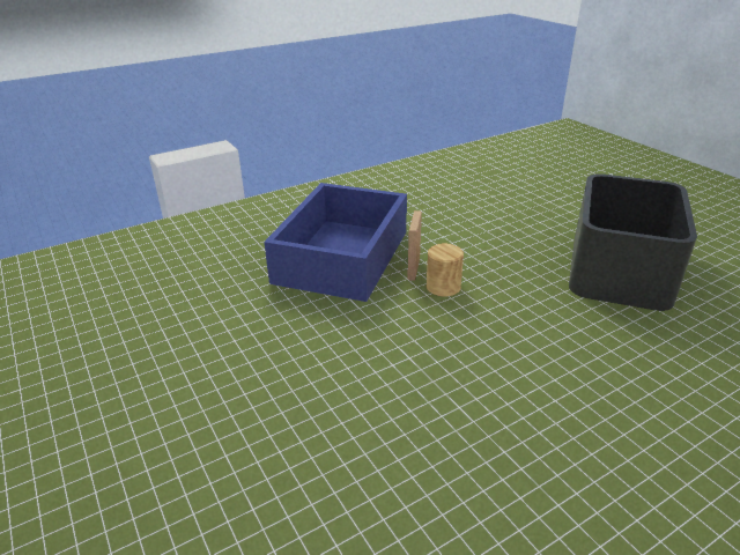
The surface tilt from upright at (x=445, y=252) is 90°.
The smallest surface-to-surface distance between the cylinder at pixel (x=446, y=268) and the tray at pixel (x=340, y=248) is 0.045 meters.
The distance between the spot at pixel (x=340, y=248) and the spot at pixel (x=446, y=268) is 0.134 meters.
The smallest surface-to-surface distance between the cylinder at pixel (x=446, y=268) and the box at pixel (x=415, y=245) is 0.012 meters.
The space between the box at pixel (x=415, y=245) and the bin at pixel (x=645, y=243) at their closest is 0.143 meters.
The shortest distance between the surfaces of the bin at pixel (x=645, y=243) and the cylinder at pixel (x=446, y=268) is 0.101 meters.
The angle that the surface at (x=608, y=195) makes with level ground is 90°.
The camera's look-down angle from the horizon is 33°.
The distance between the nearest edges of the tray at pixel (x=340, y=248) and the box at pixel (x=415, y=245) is 0.021 meters.
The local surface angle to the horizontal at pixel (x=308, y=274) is 90°.
